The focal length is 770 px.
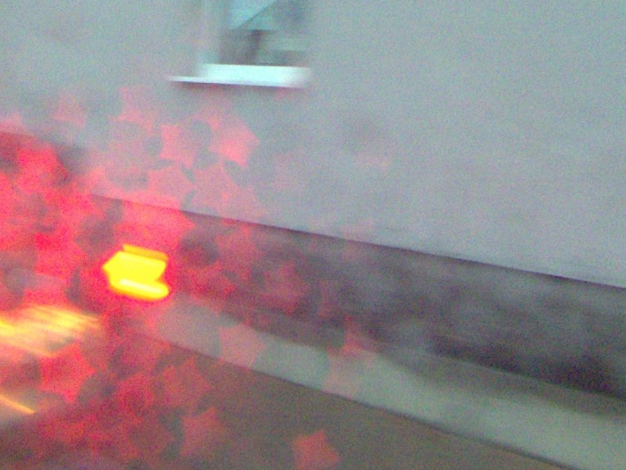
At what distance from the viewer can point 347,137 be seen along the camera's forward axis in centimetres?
566

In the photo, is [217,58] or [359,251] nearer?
[359,251]

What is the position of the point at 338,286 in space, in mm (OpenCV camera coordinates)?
(148, 299, 4861)

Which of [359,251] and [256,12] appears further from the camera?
[256,12]

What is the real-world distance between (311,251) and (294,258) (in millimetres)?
172

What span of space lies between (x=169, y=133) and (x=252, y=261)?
1.81 metres

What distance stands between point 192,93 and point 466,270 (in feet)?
9.00

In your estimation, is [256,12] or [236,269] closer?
[236,269]

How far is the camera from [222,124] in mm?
6229

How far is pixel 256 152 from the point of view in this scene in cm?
604

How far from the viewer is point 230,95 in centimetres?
621

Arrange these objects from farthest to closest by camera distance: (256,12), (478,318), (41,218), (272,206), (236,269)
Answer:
1. (256,12)
2. (272,206)
3. (236,269)
4. (478,318)
5. (41,218)

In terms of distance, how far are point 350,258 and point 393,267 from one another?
1.97 ft

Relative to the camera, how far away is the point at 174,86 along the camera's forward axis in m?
6.46

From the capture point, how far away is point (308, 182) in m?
5.84

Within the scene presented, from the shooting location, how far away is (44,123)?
7.33 m

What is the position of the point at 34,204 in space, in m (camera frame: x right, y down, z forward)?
(-1.07, -0.11, 2.90)

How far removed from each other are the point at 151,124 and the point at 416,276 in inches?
120

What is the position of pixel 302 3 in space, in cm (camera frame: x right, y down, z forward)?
(-9, -172, 584)

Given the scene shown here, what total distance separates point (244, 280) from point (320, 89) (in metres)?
1.52

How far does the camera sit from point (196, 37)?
6.50 metres

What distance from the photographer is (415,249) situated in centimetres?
539

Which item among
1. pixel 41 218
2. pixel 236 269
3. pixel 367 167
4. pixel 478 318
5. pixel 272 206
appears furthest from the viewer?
pixel 272 206
